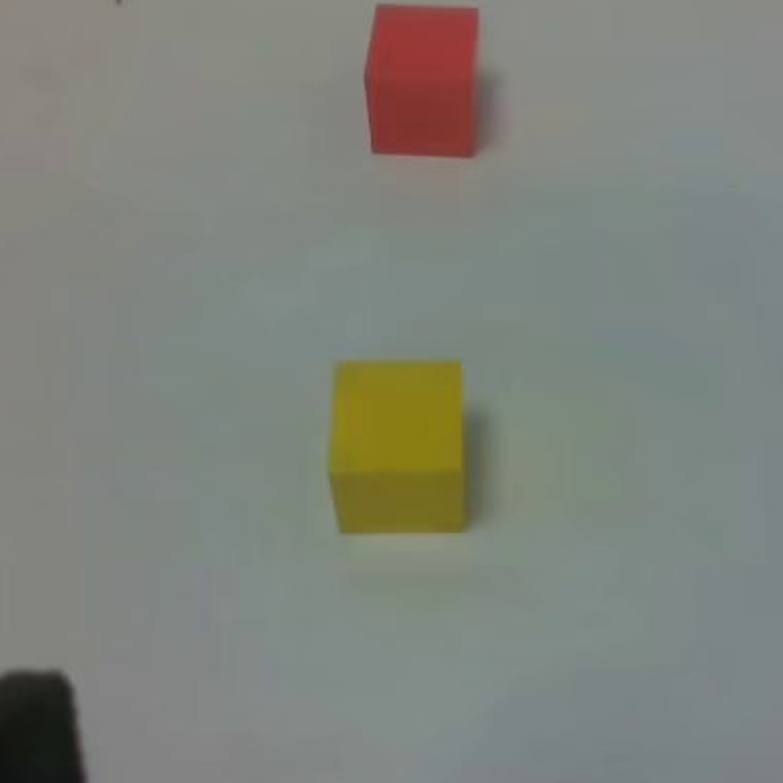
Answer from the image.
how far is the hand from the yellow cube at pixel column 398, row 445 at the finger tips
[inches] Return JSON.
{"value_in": 9}
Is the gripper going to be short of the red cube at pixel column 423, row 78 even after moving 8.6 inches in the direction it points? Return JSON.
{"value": true}
